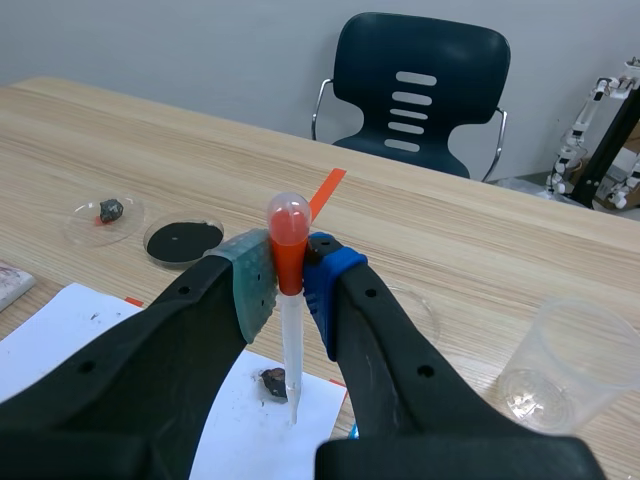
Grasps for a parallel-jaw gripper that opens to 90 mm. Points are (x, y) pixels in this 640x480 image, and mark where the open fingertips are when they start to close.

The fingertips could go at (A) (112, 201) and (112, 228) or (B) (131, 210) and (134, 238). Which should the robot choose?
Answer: A

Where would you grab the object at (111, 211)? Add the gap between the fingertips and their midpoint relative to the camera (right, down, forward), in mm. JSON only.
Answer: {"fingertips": [[88, 215], [136, 207]], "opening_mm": 55, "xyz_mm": [-264, -33, 480]}

